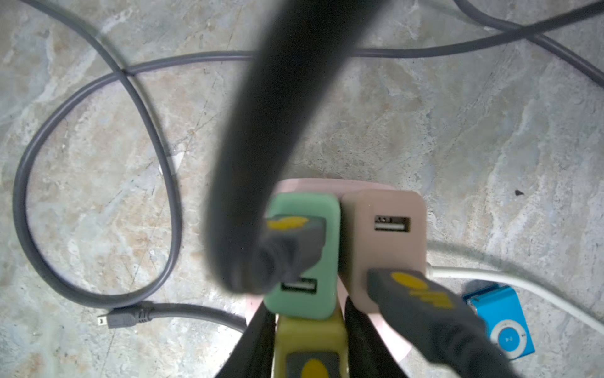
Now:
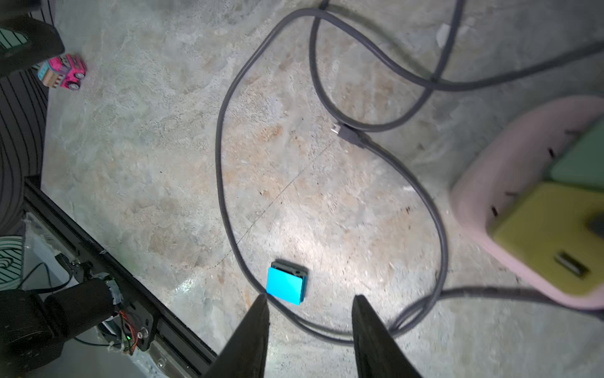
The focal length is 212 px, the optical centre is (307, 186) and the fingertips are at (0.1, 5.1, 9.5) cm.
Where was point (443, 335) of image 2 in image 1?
out of view
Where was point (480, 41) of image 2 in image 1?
[199, 158]
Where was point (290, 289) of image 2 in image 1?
out of view
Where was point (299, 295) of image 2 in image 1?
out of view
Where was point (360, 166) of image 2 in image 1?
[161, 337]
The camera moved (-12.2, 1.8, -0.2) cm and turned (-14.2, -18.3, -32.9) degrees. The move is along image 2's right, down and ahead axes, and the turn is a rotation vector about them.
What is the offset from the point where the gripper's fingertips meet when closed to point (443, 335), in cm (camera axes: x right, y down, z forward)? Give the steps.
In image 1: out of view, so can't triangulate
Depth by eye ~ 17.8 cm
Right of the camera ~ 11.4 cm
Down from the camera ~ 11.6 cm
From the fingertips = (right, down, depth) - fingertips = (11.4, 11.6, 17.8) - (0.1, 5.1, 9.5) = (11.3, 6.5, 8.3) cm
Between the fingers? no
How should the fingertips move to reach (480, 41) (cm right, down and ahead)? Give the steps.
In image 1: (199, 158)
Lens distortion: small
Without the rotation = (199, 158) rotated by (14.2, 18.3, 32.9) degrees = (312, 72)
Disparity in x = 312 - 480 = -168 px
Pixels from centre = 312 - 307 = 5 px
Depth = (focal length * move right - pixels from centre * move ahead) / disparity = (212 * (-12.2) - 5 * (-0.2)) / (-168) = (-2586.4 - (-1)) / (-168) = -2585.4 / (-168) = 15.4 cm
Right of the camera ~ 12.6 cm
Down from the camera ~ -9.9 cm
From the fingertips = (right, down, depth) - fingertips = (12.6, -9.9, 15.4) - (0.1, 5.1, 9.5) = (12.5, -15.0, 5.9) cm
Between the fingers? no
